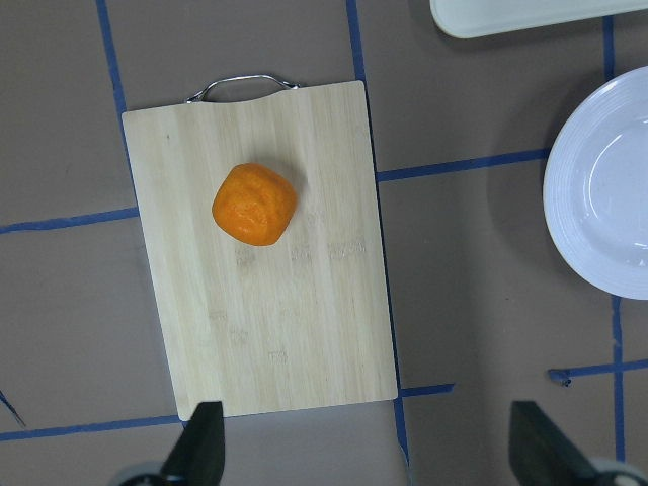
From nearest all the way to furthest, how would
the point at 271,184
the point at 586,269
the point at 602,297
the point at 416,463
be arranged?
the point at 271,184 < the point at 586,269 < the point at 602,297 < the point at 416,463

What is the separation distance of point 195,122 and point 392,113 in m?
0.19

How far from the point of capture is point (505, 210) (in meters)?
0.48

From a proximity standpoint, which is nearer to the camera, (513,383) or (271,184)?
(271,184)

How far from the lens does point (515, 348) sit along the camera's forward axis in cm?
50.2

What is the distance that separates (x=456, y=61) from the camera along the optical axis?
455mm

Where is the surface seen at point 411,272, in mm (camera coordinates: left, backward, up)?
(-89, -491, -29)

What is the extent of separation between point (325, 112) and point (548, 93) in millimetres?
218

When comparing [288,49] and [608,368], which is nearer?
[288,49]

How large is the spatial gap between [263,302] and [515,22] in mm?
367

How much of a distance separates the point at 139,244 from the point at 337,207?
0.21 meters

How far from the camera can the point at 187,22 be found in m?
0.46

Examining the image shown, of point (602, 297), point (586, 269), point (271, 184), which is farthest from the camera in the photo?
point (602, 297)

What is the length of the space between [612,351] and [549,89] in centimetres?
28.3

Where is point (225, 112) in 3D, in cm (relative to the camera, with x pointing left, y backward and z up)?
(9.9, -45.9, 12.9)

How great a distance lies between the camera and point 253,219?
0.40 meters

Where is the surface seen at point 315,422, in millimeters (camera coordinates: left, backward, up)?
(13, -523, -198)

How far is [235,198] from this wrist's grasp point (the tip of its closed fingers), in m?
0.28

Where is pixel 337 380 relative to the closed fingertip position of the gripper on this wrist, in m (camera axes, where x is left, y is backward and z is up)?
(0.001, -0.340, -0.087)

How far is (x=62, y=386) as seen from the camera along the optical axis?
0.53m

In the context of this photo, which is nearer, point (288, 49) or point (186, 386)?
point (288, 49)

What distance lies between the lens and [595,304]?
1.614 ft

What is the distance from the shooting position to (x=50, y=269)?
50.4 centimetres

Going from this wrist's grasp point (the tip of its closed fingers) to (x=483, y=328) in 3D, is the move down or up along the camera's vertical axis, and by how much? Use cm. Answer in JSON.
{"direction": "down", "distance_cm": 3.2}

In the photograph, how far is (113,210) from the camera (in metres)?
0.49

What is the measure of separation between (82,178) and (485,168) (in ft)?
1.35

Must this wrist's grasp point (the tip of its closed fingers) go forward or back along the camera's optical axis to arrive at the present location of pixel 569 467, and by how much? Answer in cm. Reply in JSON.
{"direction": "back", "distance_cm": 5.0}
